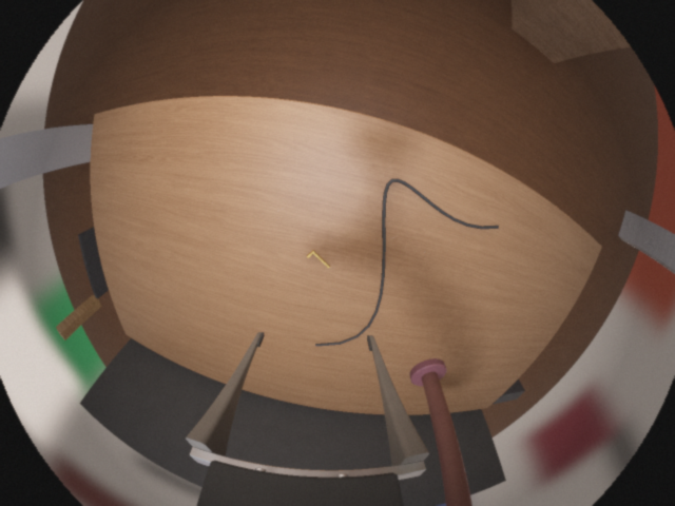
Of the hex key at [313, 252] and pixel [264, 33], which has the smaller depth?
the hex key at [313, 252]
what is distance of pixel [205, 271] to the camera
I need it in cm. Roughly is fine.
37 centimeters
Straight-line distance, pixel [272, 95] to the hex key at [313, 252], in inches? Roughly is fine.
41 inches
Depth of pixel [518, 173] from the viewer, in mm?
995 millimeters
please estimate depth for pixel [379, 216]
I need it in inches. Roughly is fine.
13 inches
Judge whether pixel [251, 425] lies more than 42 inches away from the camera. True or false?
false
